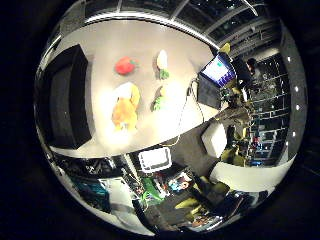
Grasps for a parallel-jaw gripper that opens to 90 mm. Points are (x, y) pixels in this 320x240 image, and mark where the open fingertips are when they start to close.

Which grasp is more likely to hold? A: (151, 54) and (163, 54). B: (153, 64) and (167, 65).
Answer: B

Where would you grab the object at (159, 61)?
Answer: [[153, 64], [167, 64]]

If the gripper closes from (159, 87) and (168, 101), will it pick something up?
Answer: Yes

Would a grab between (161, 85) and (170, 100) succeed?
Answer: Yes

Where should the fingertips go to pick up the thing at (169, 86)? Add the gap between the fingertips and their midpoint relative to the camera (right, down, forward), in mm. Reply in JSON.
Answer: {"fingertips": [[158, 88], [169, 100]], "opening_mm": 84, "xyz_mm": [-26, -27, 385]}

